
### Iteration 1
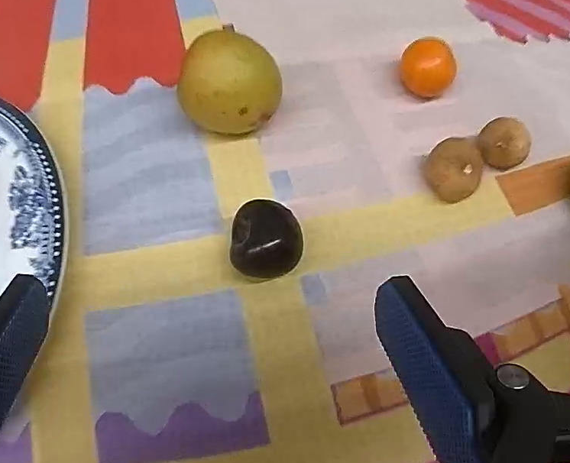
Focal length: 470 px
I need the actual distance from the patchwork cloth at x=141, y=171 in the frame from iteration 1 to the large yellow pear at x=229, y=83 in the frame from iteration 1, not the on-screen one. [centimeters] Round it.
6 centimetres


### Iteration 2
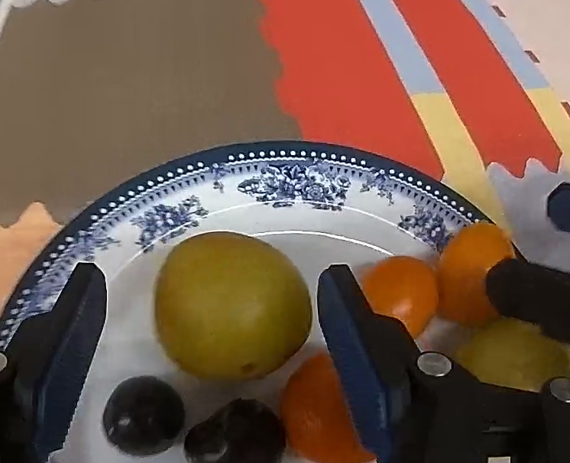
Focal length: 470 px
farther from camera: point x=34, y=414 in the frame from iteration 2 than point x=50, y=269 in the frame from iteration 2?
No

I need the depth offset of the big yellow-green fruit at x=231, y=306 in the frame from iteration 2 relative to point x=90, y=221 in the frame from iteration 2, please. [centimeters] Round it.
-4 centimetres

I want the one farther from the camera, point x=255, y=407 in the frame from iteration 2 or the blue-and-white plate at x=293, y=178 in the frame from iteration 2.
The blue-and-white plate at x=293, y=178 in the frame from iteration 2

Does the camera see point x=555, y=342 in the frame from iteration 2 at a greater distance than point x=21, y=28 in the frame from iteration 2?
No

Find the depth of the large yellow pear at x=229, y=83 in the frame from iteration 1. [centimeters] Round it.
19 centimetres

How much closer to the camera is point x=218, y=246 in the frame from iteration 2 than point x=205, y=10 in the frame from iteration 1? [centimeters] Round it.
14 centimetres

